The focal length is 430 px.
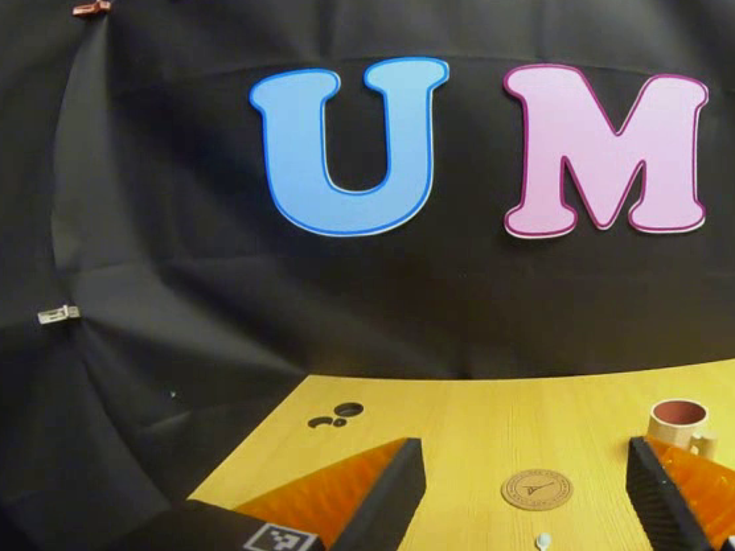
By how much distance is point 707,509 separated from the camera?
0.070 m

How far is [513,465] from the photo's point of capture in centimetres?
48.7

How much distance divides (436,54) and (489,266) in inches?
16.07

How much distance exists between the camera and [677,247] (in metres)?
0.574

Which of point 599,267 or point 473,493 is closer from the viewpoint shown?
point 473,493

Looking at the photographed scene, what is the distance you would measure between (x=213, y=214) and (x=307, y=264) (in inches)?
8.14

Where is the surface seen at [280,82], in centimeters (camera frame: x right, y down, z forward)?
(-17.6, -35.8, 65.4)

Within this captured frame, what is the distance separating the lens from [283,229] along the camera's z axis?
0.732 metres

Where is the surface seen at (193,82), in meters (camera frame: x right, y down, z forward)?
(-0.366, -0.384, 0.682)

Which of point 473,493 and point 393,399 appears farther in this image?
point 393,399

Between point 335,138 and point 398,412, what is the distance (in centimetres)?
51.2

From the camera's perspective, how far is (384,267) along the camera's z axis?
723 mm

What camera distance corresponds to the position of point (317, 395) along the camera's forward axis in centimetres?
75.4

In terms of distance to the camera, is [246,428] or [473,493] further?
[246,428]

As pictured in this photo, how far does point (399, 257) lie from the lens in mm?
711

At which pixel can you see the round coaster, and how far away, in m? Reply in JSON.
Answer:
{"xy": [537, 489], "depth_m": 0.428}

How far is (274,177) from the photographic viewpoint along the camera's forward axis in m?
0.697

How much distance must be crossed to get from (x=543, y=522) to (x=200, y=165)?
800mm
